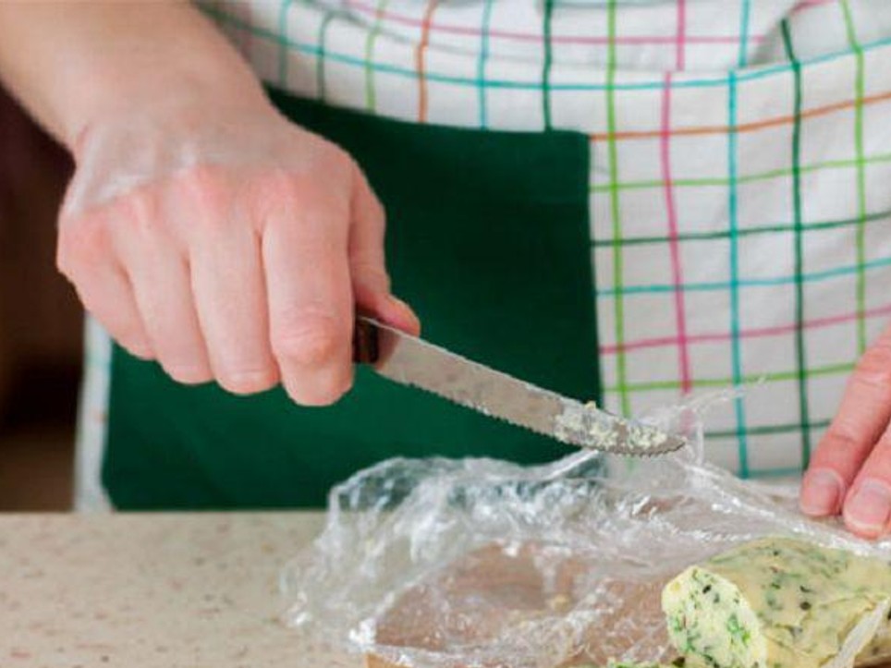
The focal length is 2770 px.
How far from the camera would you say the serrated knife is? 79.6 cm
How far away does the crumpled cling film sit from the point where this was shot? 84.8 cm
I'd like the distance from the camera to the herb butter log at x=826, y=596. 77.8 cm
